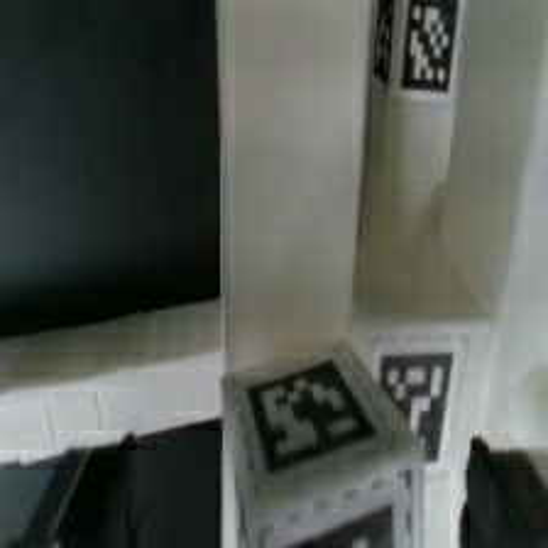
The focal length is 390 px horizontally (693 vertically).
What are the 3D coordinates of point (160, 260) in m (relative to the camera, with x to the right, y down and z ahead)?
(-0.058, -0.002, 0.189)

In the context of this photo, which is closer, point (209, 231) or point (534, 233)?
point (534, 233)

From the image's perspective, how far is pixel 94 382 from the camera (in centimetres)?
16.6

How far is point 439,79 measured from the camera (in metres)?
0.156

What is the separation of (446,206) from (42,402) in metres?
0.165

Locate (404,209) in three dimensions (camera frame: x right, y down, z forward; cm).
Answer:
(5.4, -1.5, 16.6)

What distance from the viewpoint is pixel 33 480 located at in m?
0.207

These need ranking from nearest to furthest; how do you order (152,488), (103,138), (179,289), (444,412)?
1. (444,412)
2. (103,138)
3. (179,289)
4. (152,488)

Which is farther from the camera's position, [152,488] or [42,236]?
[152,488]

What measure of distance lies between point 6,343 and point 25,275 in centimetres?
2.0

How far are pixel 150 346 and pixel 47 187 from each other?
61mm

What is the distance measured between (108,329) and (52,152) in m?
0.051

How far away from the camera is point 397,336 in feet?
0.333

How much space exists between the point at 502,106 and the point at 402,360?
0.143 feet

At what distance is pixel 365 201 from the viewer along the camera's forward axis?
0.621ft

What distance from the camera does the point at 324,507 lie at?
6.7 centimetres

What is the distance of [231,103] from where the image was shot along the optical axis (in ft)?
0.264

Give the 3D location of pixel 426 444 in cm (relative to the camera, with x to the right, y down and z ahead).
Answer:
(4.3, 2.8, 11.1)

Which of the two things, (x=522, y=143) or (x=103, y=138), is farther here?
(x=103, y=138)

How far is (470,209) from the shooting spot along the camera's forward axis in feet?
0.365

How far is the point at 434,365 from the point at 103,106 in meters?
0.147

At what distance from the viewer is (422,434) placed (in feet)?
0.361

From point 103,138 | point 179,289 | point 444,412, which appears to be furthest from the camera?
point 179,289
